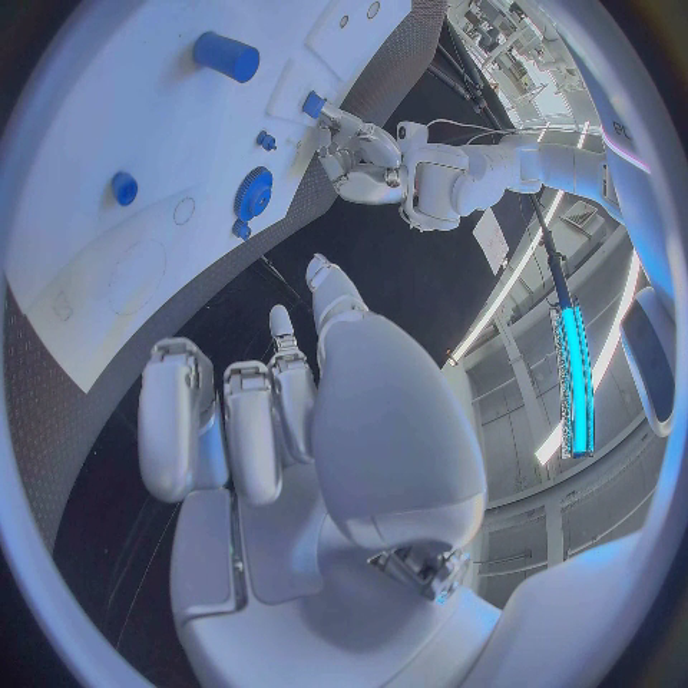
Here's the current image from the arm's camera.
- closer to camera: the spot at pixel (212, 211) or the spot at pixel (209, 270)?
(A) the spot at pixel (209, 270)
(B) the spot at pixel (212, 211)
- B
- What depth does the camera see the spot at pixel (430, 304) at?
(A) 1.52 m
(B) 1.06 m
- B
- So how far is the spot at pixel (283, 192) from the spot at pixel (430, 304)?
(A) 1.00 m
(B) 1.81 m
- A
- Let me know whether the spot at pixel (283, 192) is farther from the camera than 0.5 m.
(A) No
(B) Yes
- A
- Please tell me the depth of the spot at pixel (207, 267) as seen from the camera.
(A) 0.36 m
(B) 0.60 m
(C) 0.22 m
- C
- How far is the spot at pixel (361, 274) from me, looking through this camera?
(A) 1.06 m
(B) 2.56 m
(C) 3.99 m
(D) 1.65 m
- A
